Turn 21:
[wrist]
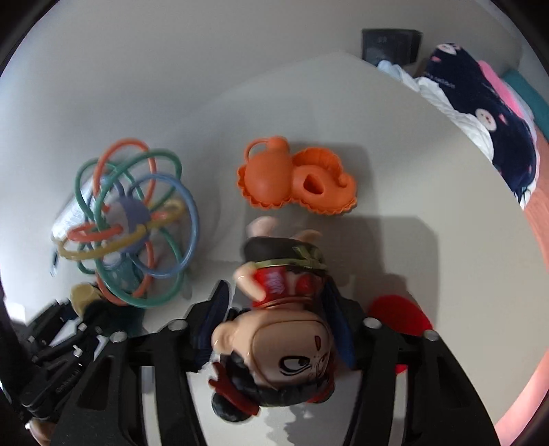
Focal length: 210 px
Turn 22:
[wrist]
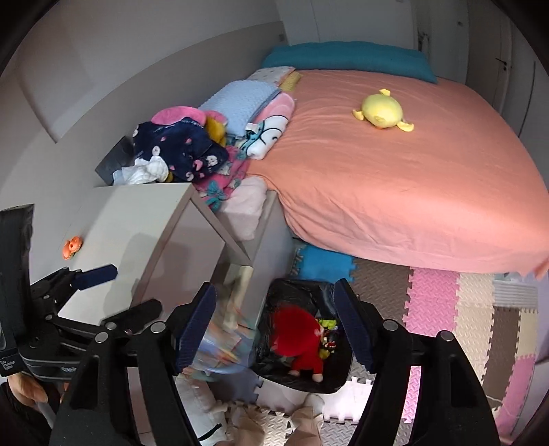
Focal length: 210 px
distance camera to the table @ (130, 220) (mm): 324
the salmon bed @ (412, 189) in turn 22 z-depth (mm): 562
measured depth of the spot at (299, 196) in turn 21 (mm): 132
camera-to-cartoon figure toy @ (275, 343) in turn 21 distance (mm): 72
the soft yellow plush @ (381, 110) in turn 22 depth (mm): 657
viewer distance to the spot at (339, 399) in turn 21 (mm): 98
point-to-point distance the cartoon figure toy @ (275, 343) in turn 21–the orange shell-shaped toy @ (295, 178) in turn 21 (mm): 97
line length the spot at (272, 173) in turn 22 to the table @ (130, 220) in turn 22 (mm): 495
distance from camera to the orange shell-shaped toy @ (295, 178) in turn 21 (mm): 131
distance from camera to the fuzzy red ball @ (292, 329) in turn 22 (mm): 695
